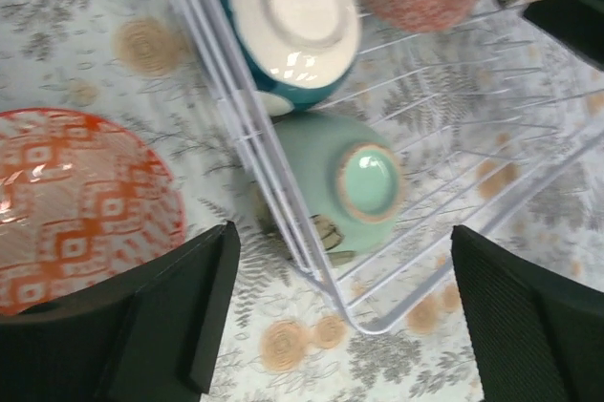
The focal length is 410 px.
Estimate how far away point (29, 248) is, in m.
0.223
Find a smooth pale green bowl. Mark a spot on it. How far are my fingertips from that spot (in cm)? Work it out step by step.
Where the fingertips would meet: at (341, 229), depth: about 14.9 cm
Smooth pale green bowl: at (344, 163), depth: about 25.4 cm
Ahead = object depth - fingertip depth = 25.4 - 14.9 = 10.5 cm
Right of the fingertips: about 0.0 cm
Down from the fingertips: about -2.7 cm
Total distance = sqrt(ahead^2 + right^2 + down^2) = sqrt(10.5^2 + 0.0^2 + (-2.7)^2) = 10.8 cm
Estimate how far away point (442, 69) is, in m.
0.441
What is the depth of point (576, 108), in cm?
59.4
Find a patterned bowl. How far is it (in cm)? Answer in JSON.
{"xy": [63, 203], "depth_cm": 23.5}
